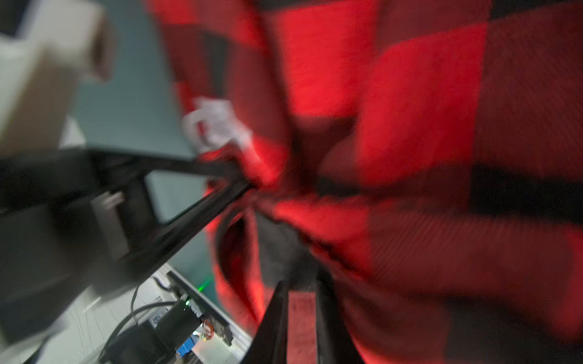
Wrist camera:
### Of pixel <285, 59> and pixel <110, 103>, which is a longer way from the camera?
pixel <110, 103>

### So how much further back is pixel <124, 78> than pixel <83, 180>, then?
about 6 in

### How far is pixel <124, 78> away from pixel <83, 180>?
about 8 in

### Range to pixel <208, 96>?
about 5 in

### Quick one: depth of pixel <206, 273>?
about 13 in

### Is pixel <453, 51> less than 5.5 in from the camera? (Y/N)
Y

